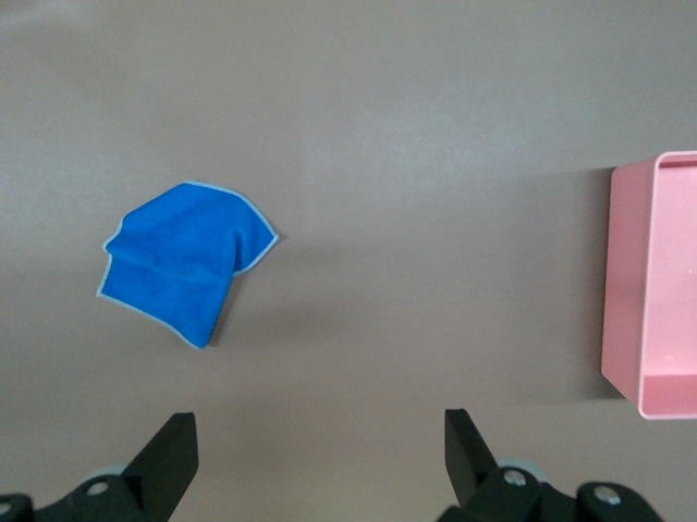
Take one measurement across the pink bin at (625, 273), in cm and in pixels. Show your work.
True size ≈ 31.3 cm
Opposite edges: (649, 160), (649, 419)
Apparent size = 419 − 160 = 259 px
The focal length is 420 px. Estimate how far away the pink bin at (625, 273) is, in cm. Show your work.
Distance from the camera = focal length × true size / apparent size = 420 × 31.3 / 259 = 50.8 cm
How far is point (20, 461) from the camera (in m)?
0.671
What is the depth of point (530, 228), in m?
0.579
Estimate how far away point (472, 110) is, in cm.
55.6
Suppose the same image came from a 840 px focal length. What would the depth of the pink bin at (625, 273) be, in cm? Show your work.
Distance from the camera = focal length × true size / apparent size = 840 × 31.3 / 259 = 101.5 cm
